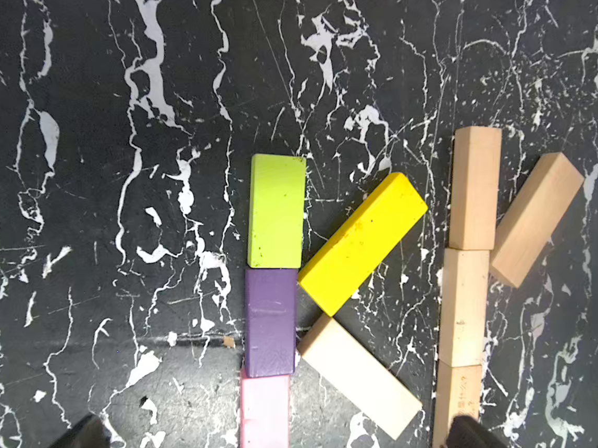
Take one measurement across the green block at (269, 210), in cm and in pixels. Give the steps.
Real span ≈ 3.1 cm
Endpoints: (250, 210), (303, 212)
Apparent span = √((303 - 250)² + (212 - 210)²) = 53 px
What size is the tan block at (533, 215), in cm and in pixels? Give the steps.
Real span ≈ 9.2 cm
Endpoints: (496, 277), (568, 159)
Apparent span = √((568 - 496)² + (277 - 159)²) = 138 px
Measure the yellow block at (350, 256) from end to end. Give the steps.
Real span ≈ 9.0 cm
Endpoints: (312, 298), (413, 187)
Apparent span = √((413 - 312)² + (298 - 187)²) = 150 px
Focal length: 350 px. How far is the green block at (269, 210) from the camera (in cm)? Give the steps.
Depth = focal length · real span / apparent span = 350 · 3.1 / 53 = 20.5 cm
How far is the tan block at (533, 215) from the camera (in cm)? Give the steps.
Depth = focal length · real span / apparent span = 350 · 9.2 / 138 = 23.3 cm
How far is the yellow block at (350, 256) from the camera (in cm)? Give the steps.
Depth = focal length · real span / apparent span = 350 · 9.0 / 150 = 21.0 cm
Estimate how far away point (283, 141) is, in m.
0.21
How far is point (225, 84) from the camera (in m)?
0.20
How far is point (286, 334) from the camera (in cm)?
20.7
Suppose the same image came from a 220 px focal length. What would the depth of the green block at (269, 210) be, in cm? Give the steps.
Depth = focal length · real span / apparent span = 220 · 3.1 / 53 = 12.9 cm
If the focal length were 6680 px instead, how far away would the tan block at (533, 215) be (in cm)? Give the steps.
Depth = focal length · real span / apparent span = 6680 · 9.2 / 138 = 445.3 cm
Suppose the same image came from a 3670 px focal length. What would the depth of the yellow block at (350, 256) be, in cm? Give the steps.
Depth = focal length · real span / apparent span = 3670 · 9.0 / 150 = 220.2 cm
